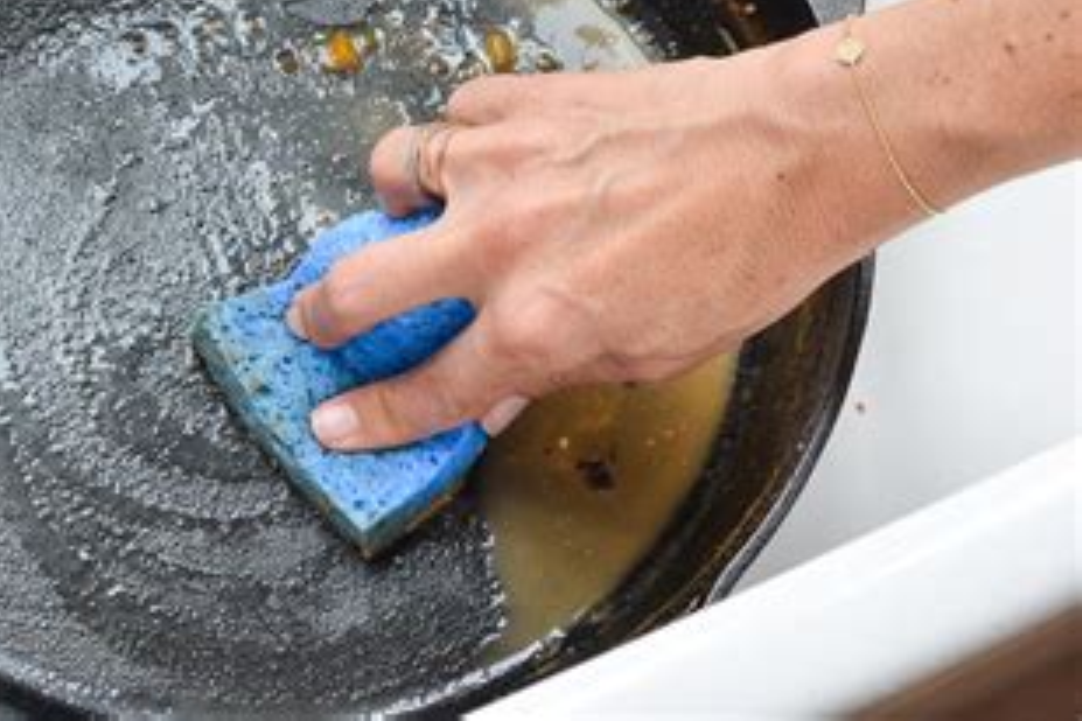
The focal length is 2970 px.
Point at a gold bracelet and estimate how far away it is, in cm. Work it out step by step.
Position in the image: (866, 103)
Edge pixels: (842, 36), (926, 215)
Size in the image = sqrt((926 - 842)**2 + (215 - 36)**2) = 198 px
Actual size ~ 4.4 cm
Depth = focal length * actual size / size in the image = 2970 * 4.4 / 198 = 66.0 cm
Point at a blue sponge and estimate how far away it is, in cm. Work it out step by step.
Position in the image: (320, 376)
Edge pixels: (281, 281), (411, 530)
Size in the image = sqrt((411 - 281)**2 + (530 - 281)**2) = 281 px
Actual size ~ 7.0 cm
Depth = focal length * actual size / size in the image = 2970 * 7.0 / 281 = 74.0 cm
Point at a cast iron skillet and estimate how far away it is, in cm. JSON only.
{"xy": [134, 190], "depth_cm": 79.6}
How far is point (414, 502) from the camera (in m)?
0.74
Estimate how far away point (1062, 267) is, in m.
0.82
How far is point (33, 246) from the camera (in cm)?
78.8
